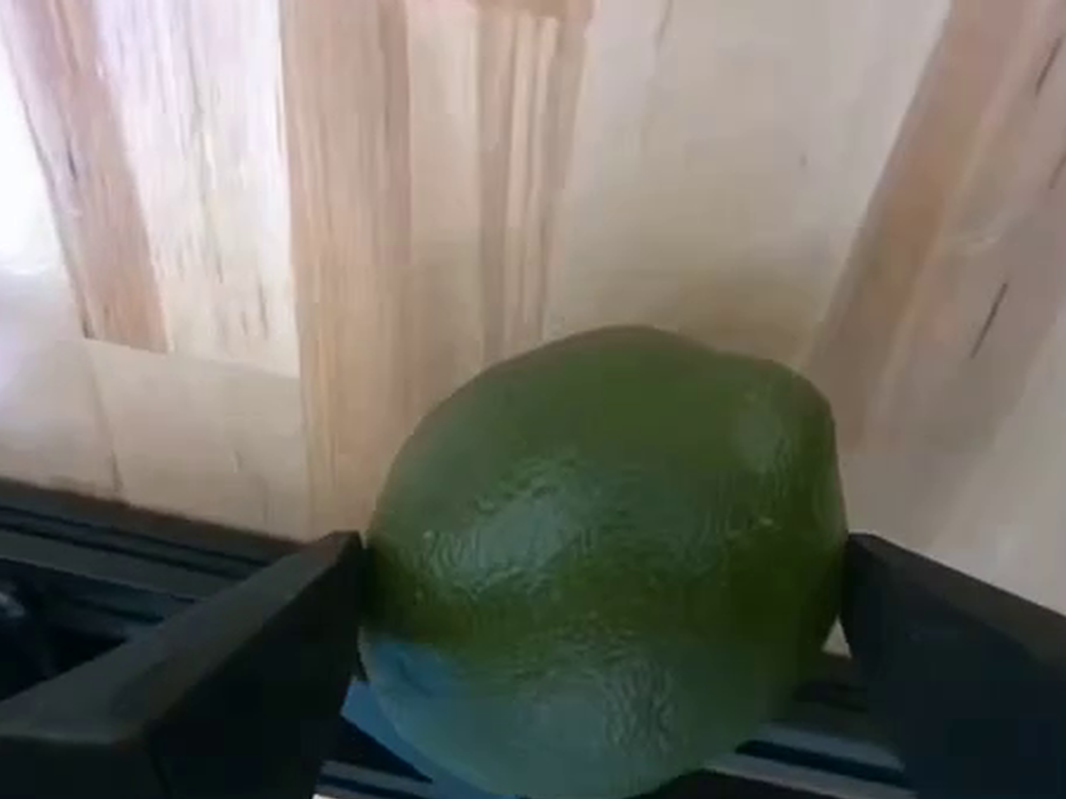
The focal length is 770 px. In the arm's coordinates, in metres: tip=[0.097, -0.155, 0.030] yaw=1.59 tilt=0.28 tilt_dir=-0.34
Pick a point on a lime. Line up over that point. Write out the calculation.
Lime: at (603, 561)
Going straight down, the gripper lands at: (604, 566)
Error right in the image ≈ -0.001 m
Error up in the image ≈ 0.018 m
Image right, in the arm's axes = (cos(yaw), sin(yaw)) = (cos(1.59), sin(1.59)) = (-0.019, 1.000)
Image up, in the arm's axes = (-sin(yaw), cos(yaw)) = (-1.000, -0.019)
Move = error right × image right + error up × image up = -0.001 × (-0.019, 1.000) + 0.018 × (-1.000, -0.019) = (-0.018, -0.001) m
New position = tip + move = (0.097, -0.155) + (-0.018, -0.001) = (0.079, -0.156) m
Distance to move = √((-0.018)² + (-0.001)²) = 0.018 m
Already lined up (within 0.02 m)? 0.018 < 0.02, so yes
